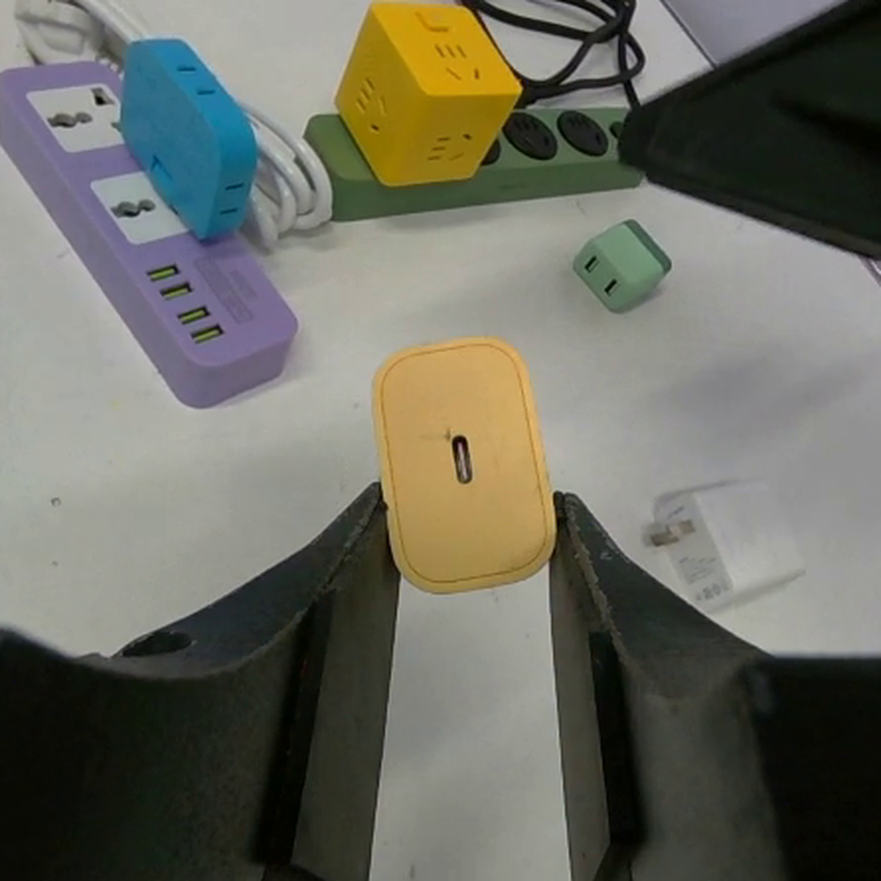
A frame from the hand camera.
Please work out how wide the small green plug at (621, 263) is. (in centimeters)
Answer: Approximately 4.7 centimeters.
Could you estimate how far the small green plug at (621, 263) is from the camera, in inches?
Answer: Approximately 17.4 inches.
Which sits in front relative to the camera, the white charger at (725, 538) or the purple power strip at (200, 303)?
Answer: The purple power strip.
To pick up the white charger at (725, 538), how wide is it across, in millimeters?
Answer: Approximately 62 millimeters.
